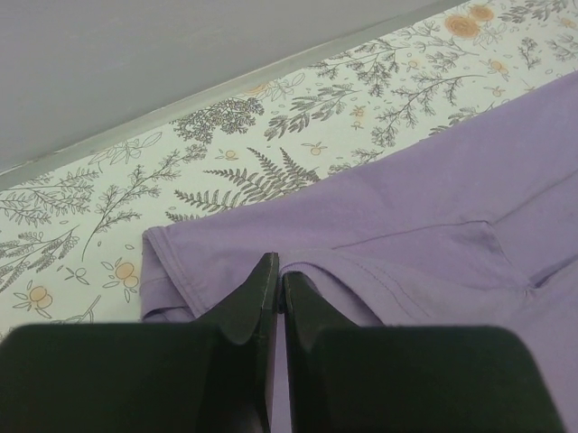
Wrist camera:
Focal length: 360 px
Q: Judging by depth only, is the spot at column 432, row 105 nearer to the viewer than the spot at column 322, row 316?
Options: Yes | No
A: No
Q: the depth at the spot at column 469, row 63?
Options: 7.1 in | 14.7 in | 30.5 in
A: 14.7 in
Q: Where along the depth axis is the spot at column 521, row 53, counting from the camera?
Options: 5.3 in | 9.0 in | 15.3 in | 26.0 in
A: 15.3 in
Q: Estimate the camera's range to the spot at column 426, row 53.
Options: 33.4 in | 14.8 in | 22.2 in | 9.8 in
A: 14.8 in
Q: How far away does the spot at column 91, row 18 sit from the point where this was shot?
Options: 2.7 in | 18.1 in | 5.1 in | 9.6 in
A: 9.6 in
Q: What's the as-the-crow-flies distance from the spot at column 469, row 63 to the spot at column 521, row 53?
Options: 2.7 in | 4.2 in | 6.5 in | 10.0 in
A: 2.7 in
